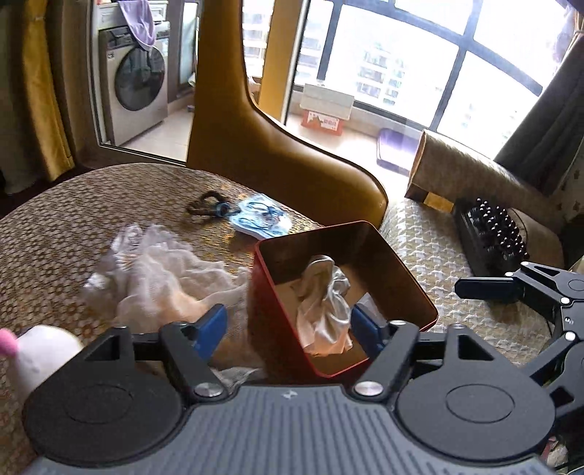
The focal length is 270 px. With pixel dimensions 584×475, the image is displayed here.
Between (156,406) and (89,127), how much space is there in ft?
5.33

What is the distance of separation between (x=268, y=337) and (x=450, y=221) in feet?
1.87

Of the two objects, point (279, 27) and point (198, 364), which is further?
point (279, 27)

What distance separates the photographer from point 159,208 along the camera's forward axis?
41.8 cm

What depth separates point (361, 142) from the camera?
6.664 feet

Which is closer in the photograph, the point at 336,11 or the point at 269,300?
the point at 269,300

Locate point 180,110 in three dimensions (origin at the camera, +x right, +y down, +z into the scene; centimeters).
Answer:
(-91.7, -112.2, 198.8)

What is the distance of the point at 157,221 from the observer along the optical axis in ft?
1.30

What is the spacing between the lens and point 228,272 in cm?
35.6

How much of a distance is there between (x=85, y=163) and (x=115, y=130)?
299 millimetres

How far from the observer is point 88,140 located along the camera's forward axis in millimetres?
1145

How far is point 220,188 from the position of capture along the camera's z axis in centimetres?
47.9

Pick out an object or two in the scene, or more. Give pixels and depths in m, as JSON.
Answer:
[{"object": "red box", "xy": [420, 292], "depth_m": 0.309}]

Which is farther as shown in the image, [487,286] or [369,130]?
[369,130]

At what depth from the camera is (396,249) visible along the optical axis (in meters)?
0.55

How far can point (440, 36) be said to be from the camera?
1.44m

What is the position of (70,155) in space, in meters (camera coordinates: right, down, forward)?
(-1.233, -0.493, 1.115)

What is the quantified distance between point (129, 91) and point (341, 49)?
1646 mm
